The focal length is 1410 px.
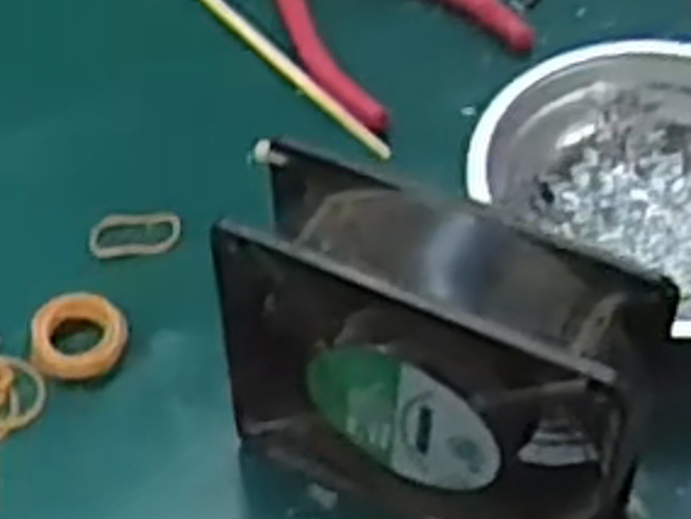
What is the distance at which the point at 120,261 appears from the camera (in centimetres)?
53.2

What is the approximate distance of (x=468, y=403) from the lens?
39.7 centimetres

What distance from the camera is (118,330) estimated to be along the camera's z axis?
20.04 inches

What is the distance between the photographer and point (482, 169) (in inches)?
20.32

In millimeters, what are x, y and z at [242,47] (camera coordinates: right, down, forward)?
(-43, -90, 596)

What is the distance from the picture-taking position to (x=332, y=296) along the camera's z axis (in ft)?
1.324

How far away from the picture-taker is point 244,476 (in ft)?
1.567

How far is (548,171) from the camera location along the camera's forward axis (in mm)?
548

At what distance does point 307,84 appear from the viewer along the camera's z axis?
580mm

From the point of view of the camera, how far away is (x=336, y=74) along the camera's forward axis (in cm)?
57.8

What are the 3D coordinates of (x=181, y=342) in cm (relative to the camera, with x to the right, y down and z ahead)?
(-5.9, 3.0, 50.8)

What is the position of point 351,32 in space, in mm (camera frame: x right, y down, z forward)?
(3, -97, 608)

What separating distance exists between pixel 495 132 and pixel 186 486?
169 millimetres

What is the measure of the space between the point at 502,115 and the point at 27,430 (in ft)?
0.675

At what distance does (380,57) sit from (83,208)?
0.145 meters
